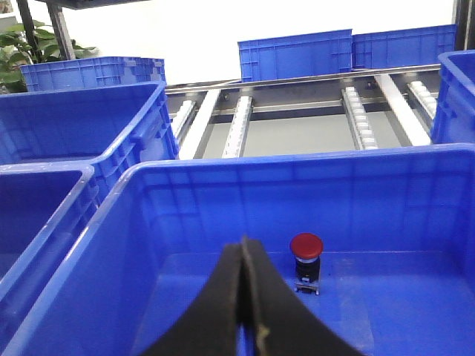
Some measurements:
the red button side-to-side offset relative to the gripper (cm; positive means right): 8
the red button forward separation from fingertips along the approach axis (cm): 28
